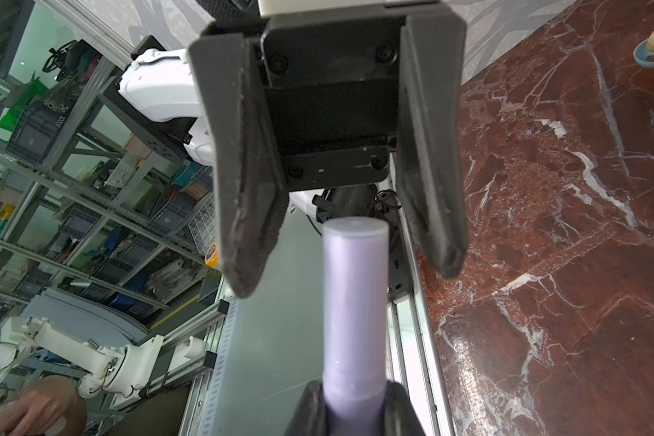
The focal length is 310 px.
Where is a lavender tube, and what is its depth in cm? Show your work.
Location: (354, 236)
Edge pixels: (324, 354), (384, 354)
Size in pixels = 384 - 324 = 60 px
Actual size ≈ 1.5 cm
Distance from the camera = focal length · actual size / size in pixels = 310 · 1.5 / 60 = 7.8 cm
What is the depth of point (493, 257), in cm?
38.3
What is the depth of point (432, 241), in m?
0.085
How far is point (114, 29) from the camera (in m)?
0.572
